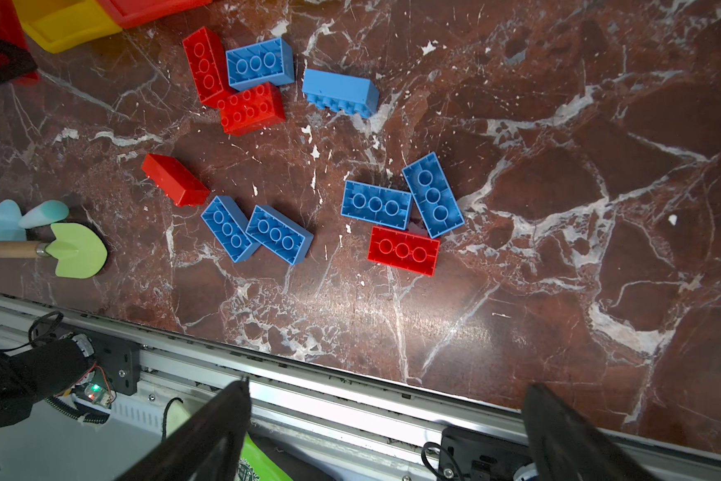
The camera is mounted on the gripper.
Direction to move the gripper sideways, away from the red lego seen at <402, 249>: left.
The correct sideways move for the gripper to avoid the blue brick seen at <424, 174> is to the left.
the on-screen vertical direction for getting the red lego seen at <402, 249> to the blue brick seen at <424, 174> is up
